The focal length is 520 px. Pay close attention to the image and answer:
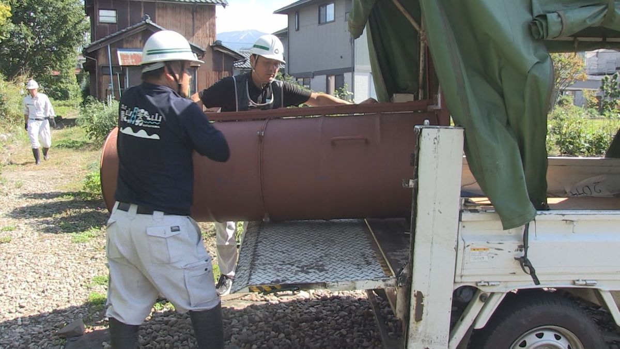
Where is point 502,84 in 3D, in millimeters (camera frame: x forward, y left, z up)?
(2570, -957, 447)

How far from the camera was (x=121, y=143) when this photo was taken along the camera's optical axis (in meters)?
2.97

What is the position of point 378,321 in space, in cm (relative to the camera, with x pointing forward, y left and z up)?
(351, -47, -100)

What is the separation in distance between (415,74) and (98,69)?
25045 millimetres

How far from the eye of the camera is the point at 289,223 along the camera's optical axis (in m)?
3.77

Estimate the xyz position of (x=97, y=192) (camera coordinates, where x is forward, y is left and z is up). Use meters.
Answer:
(8.28, 3.40, -0.29)

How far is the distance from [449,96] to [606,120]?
11165mm

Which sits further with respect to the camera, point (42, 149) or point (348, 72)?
point (348, 72)

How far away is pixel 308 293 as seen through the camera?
185 inches

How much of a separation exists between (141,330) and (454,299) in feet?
8.22

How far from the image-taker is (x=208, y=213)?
3.49 m

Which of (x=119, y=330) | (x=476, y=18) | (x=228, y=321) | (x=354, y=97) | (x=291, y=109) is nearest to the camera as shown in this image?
(x=476, y=18)

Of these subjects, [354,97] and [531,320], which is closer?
[531,320]

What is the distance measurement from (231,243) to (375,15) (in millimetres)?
2260

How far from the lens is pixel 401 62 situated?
4.15m

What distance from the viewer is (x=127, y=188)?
2.93 meters

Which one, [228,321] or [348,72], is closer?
[228,321]

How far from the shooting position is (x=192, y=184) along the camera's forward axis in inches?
119

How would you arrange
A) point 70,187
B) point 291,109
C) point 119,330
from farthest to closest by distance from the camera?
1. point 70,187
2. point 291,109
3. point 119,330

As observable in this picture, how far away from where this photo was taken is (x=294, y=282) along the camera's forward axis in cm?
278

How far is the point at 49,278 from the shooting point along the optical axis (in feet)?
17.0

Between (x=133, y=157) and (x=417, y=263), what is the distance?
1648 mm

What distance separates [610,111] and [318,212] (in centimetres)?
1092
